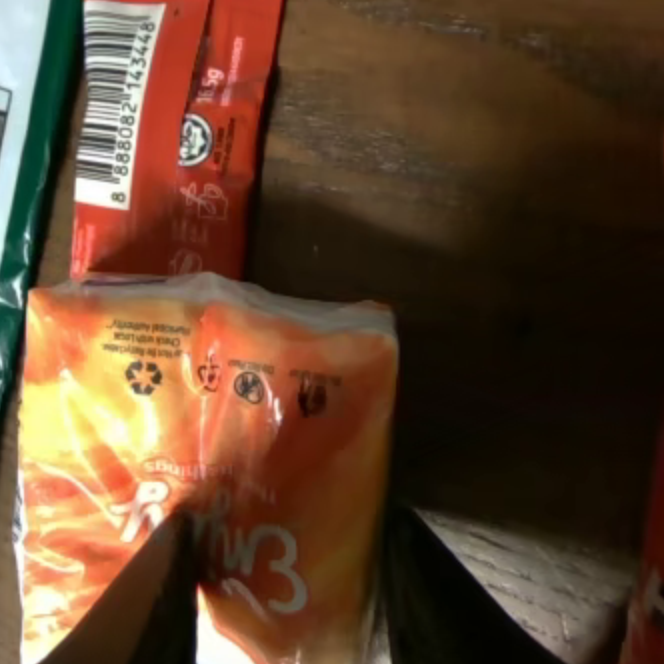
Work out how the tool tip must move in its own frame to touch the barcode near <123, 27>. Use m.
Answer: 0.024 m to the left, 0.072 m up, 0.043 m forward
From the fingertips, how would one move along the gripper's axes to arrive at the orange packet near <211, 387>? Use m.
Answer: 0.008 m to the left, 0.029 m up, 0.001 m forward
